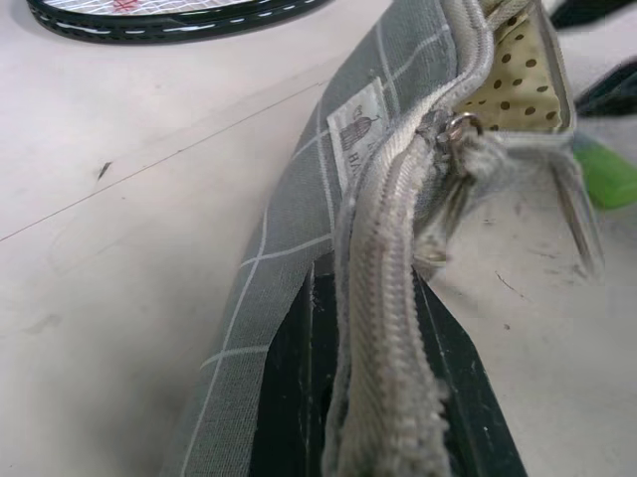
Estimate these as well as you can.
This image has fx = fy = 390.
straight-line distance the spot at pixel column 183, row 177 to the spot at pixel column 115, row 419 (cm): 13.1
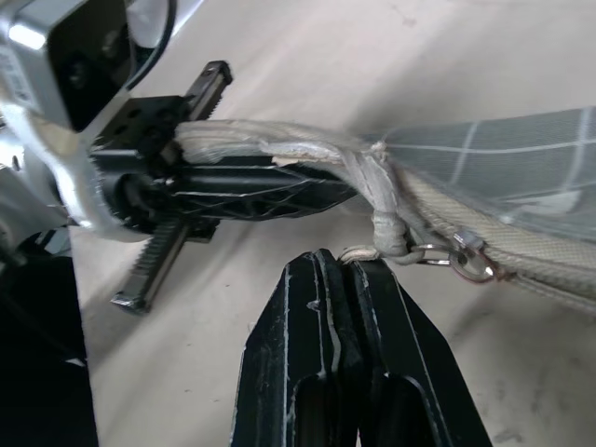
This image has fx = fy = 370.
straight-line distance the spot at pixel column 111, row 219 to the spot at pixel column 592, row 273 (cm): 15.5
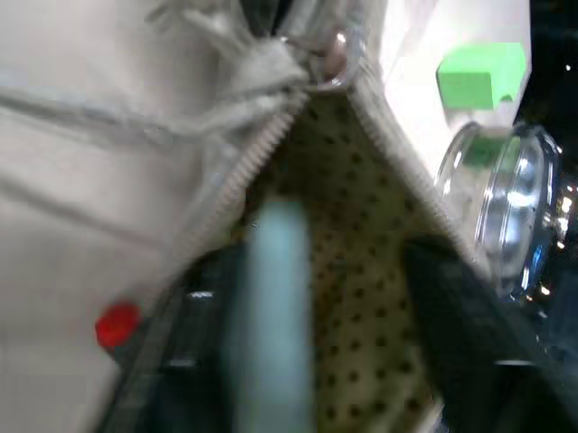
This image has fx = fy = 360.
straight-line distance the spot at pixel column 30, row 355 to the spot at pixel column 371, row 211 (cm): 12.9
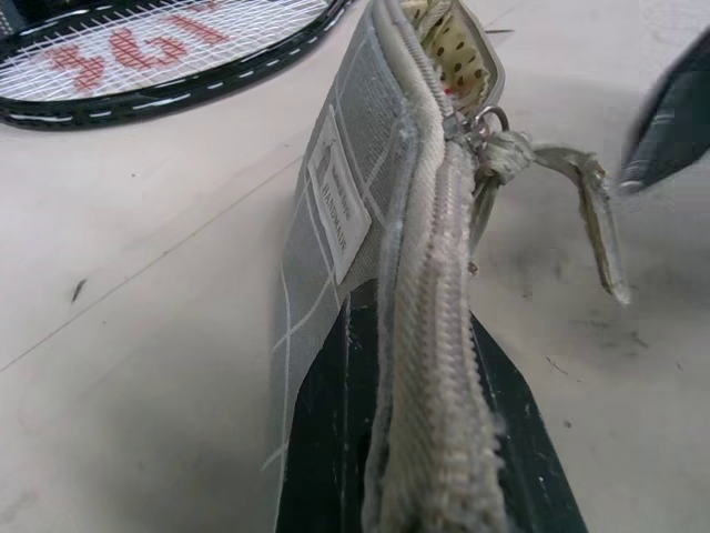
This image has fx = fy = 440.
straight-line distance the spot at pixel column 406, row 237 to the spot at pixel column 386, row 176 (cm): 3.4
